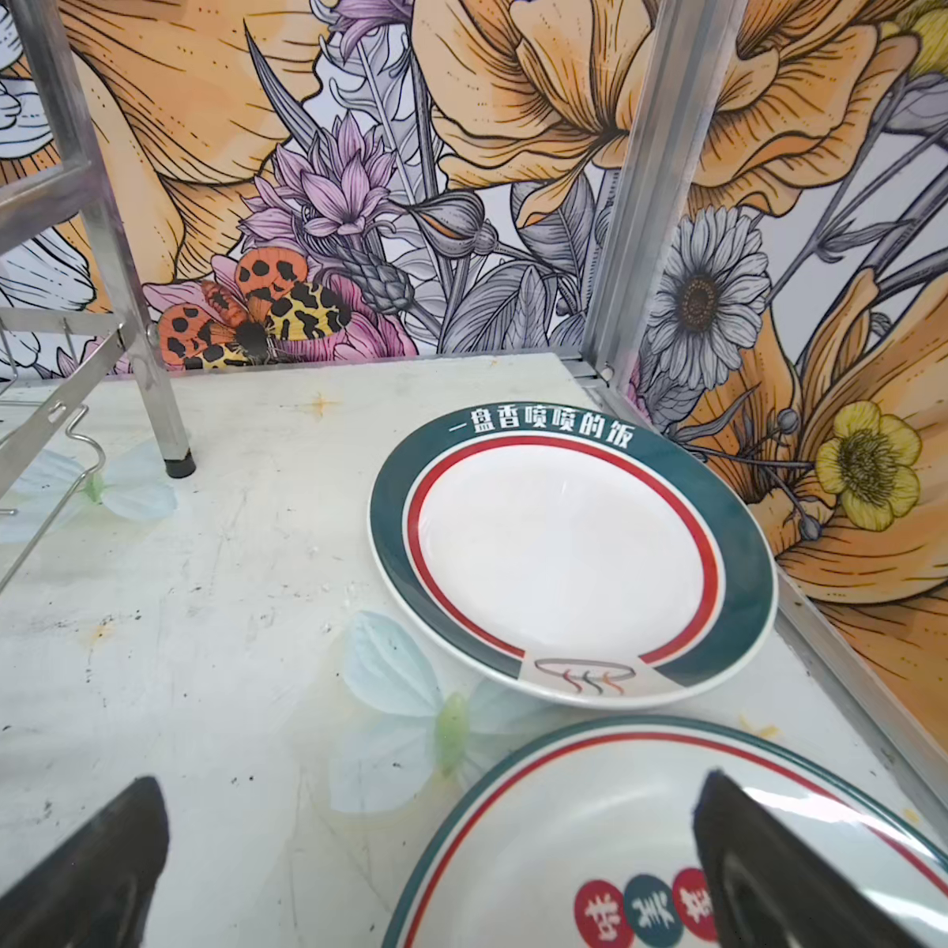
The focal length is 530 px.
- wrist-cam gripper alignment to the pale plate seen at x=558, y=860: 43 millimetres to the right / 101 millimetres down
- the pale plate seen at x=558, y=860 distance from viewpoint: 185 millimetres
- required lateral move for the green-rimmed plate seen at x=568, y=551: right
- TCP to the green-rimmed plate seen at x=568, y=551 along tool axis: 183 millimetres
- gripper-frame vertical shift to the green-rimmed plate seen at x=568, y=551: 66 millimetres down
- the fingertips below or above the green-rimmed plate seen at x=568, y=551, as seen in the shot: below
